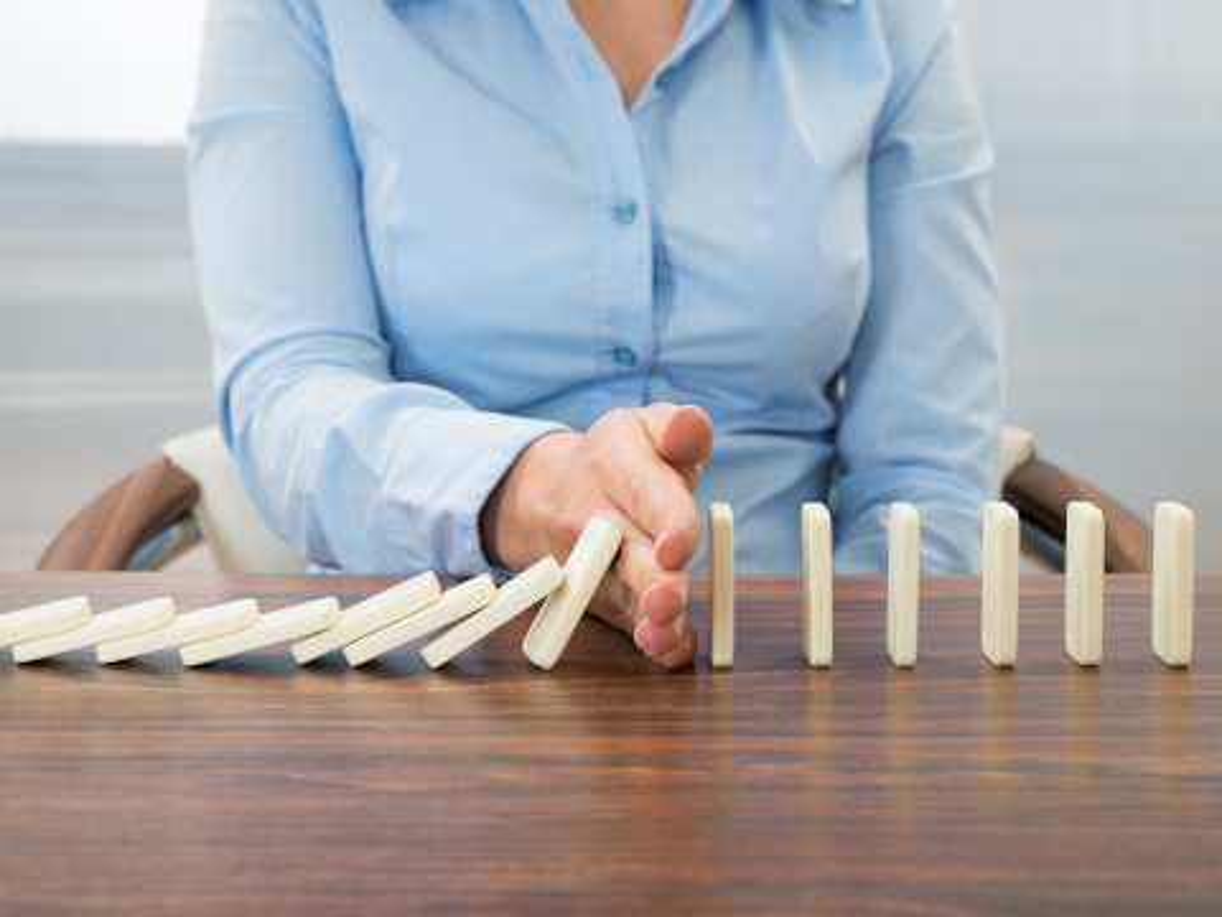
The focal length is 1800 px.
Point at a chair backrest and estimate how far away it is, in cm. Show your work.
Pixel: (268, 551)
Endpoints: (192, 513), (1032, 452)
Span in the image = sqrt((1032 - 192)^2 + (513 - 452)^2) = 842 px
Actual span ≈ 49.2 cm
Distance from the camera = focal length * actual span / span in the image = 1800 * 49.2 / 842 = 105.2 cm
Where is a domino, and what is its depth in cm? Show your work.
Pixel: (999, 584)
Endpoints: (999, 663), (1001, 503)
Span in the image = sqrt((1001 - 999)^2 + (663 - 503)^2) = 160 px
Actual span ≈ 4.9 cm
Distance from the camera = focal length * actual span / span in the image = 1800 * 4.9 / 160 = 55.1 cm
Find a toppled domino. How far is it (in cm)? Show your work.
Pixel: (100, 630)
Endpoints: (14, 658), (171, 607)
Span in the image = sqrt((171 - 14)^2 + (658 - 607)^2) = 165 px
Actual span ≈ 5.2 cm
Distance from the camera = focal length * actual span / span in the image = 1800 * 5.2 / 165 = 56.7 cm
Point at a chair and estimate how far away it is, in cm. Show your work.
Pixel: (245, 543)
Endpoints: (47, 551), (1131, 513)
Span in the image = sqrt((1131 - 47)^2 + (551 - 513)^2) = 1085 px
Actual span ≈ 61.8 cm
Distance from the camera = focal length * actual span / span in the image = 1800 * 61.8 / 1085 = 102.5 cm
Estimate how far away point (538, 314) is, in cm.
85.3
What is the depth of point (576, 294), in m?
0.853
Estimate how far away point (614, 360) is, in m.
0.868
